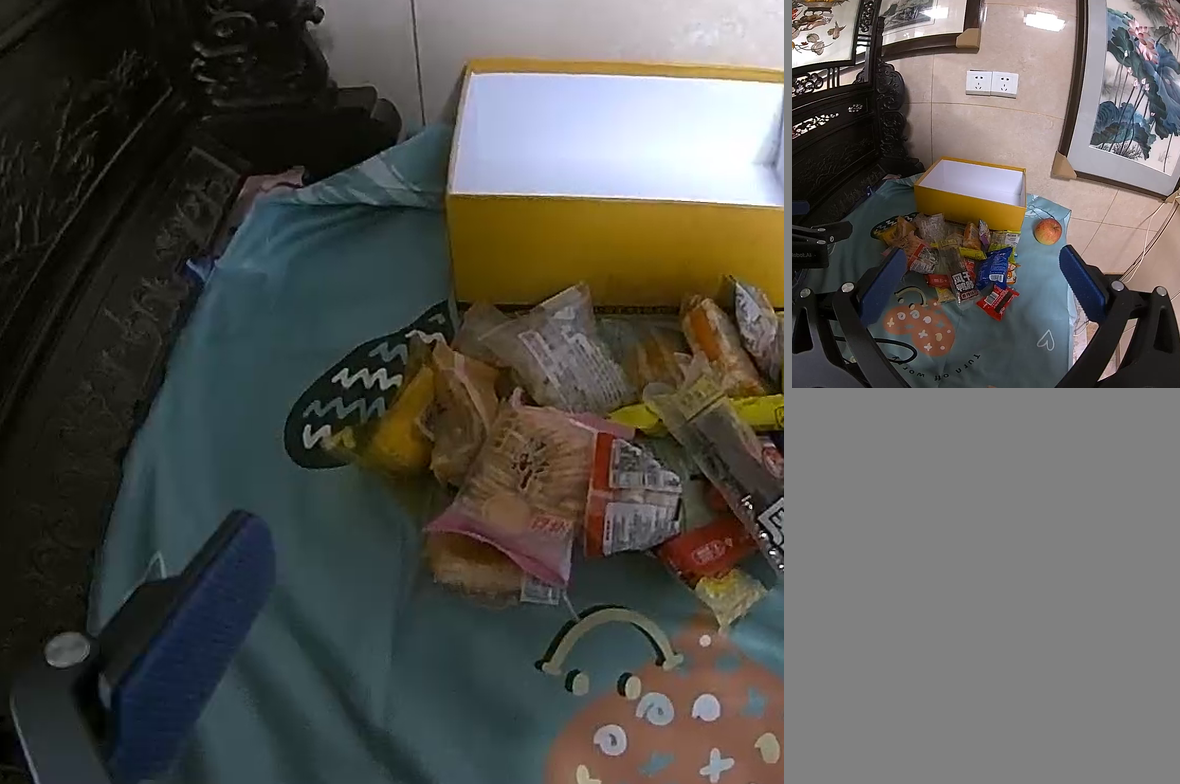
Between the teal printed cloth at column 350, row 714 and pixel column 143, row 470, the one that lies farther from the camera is pixel column 143, row 470.
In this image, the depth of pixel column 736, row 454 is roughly 32.9 cm.
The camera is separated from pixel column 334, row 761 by 32.6 cm.
